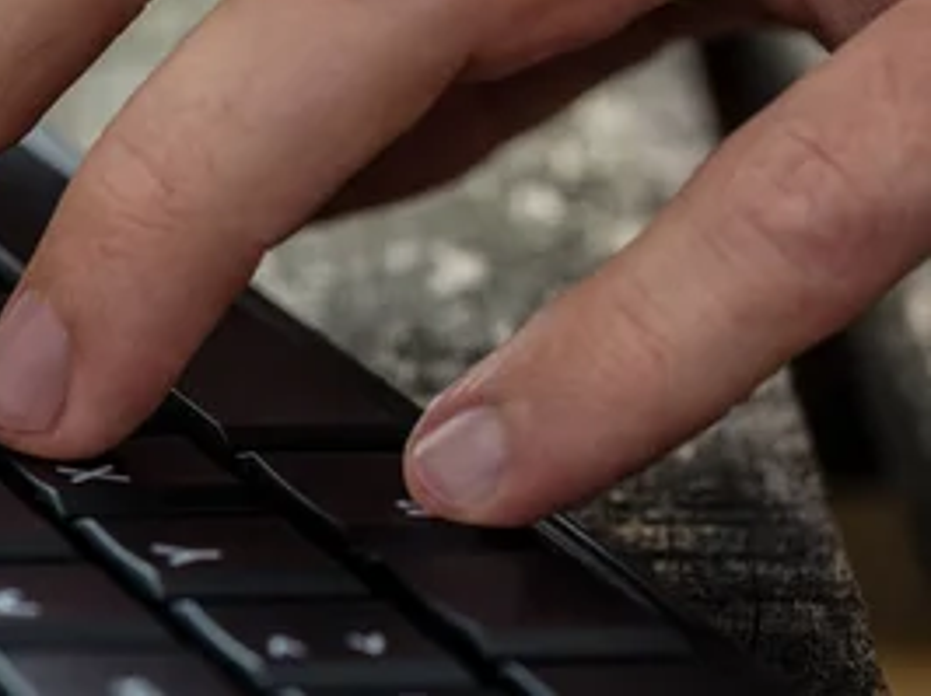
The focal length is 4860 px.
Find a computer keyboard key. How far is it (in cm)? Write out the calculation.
Position in the image: (530, 603)
Endpoints: (376, 554), (687, 645)
Size in pixels = √((687 − 376)² + (645 − 554)²) = 324 px
Actual size ≈ 2.4 cm
Distance from the camera = focal length × actual size / size in pixels = 4860 × 2.4 / 324 = 36.0 cm
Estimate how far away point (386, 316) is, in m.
0.475
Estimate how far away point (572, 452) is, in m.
0.373
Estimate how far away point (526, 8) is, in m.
0.384
